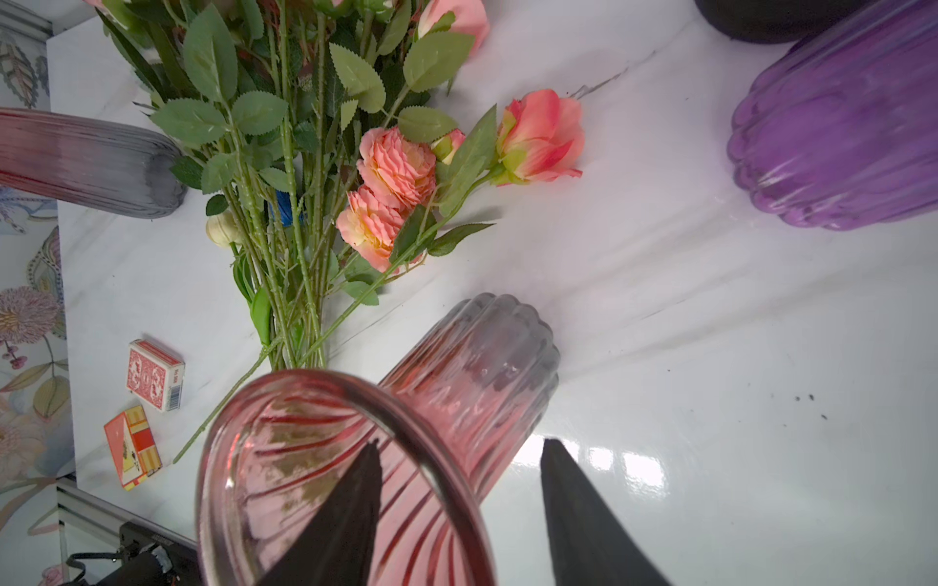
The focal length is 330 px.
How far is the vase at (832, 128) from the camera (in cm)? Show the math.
True span ~ 10.3 cm
Opposite edges: (832, 27), (832, 229)
Span in the image = 229 - 27 = 202 px
Depth = focal length * true span / span in the image = 330 * 10.3 / 202 = 16.8 cm
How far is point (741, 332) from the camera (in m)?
0.227
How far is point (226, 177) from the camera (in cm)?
25.8
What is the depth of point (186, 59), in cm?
22.0
